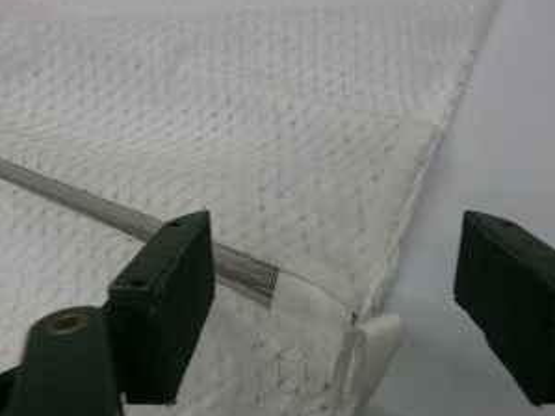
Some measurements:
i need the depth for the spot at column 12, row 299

That's 118 millimetres.

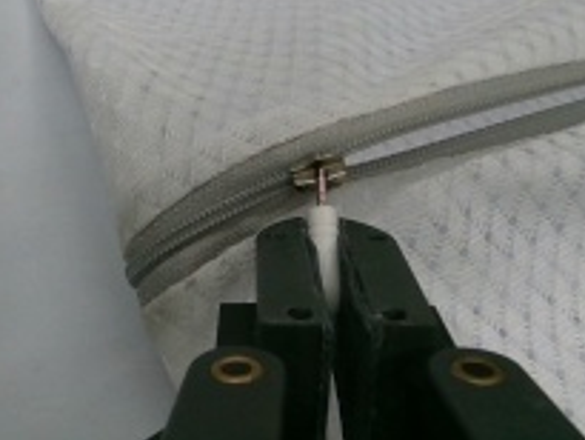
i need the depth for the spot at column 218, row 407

That's 65 millimetres.

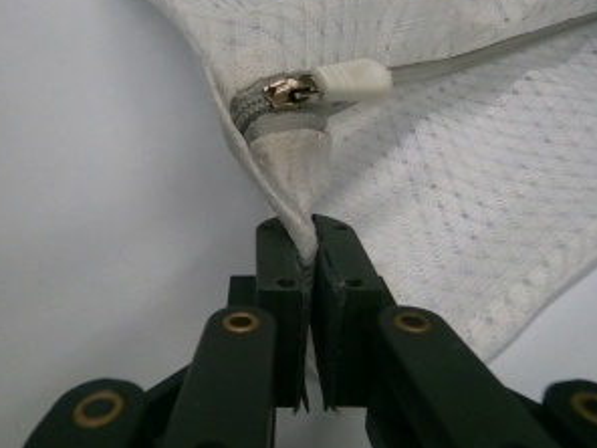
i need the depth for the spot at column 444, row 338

That's 68 millimetres.

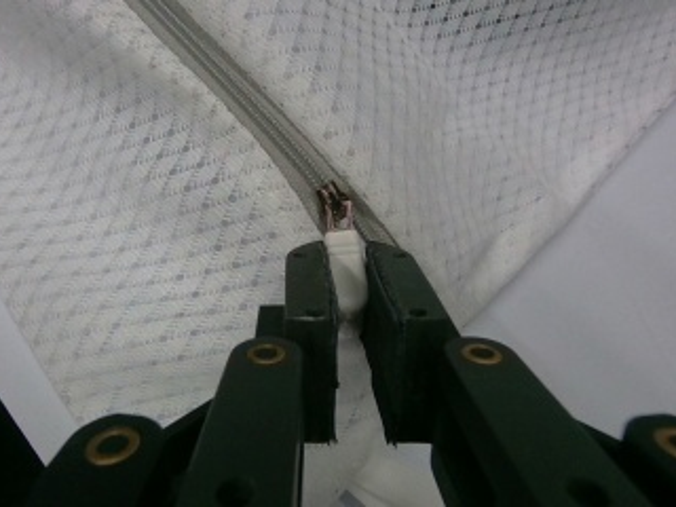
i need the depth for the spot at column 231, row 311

That's 114 millimetres.

